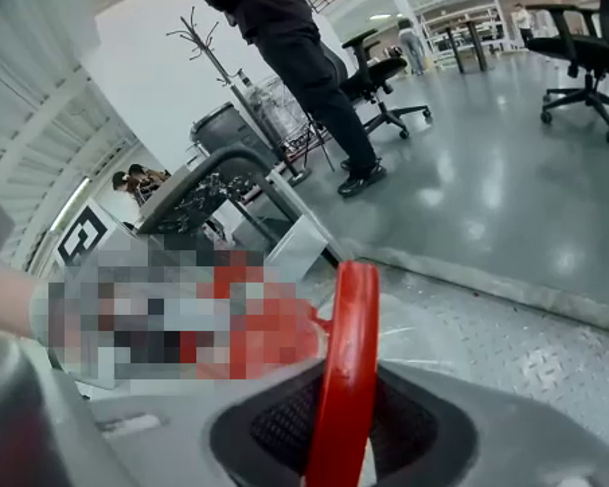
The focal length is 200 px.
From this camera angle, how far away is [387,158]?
1.16 m

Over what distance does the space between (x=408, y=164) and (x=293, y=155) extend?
70.43 inches

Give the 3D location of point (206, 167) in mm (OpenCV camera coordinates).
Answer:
(-270, -205, 536)

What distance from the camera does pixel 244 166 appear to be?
84.4 centimetres

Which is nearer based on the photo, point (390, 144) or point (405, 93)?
point (390, 144)

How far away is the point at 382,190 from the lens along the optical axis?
0.95 metres

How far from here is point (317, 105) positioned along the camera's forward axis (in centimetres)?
82.4

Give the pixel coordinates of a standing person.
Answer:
(280, 32)

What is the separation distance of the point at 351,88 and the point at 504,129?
39.97 inches

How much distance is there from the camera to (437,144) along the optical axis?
0.96 meters

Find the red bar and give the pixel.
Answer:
(343, 384)

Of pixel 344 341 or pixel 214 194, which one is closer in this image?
pixel 344 341

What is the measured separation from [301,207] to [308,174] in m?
1.27

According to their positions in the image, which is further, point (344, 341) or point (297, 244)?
point (297, 244)

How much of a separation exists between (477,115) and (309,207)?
1.32 meters

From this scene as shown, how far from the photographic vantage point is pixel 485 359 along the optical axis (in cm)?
34.2

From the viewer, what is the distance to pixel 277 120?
234.4 centimetres

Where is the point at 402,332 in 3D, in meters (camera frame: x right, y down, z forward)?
(0.305, 0.288, 0.560)

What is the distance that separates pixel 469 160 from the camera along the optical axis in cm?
71.3
